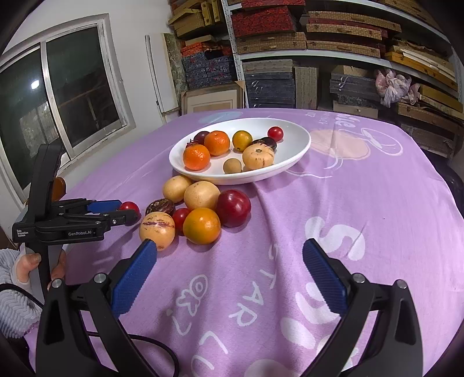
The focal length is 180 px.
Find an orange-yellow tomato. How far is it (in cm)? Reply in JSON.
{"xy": [201, 225], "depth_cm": 16.9}
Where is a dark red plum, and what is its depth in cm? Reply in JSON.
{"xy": [233, 207], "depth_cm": 18.4}
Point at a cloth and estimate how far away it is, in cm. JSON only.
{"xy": [362, 203], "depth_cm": 18.6}
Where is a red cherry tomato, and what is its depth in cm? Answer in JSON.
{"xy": [130, 206], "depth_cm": 22.3}
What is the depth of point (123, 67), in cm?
100.2
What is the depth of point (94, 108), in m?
1.02
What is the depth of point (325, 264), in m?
0.08
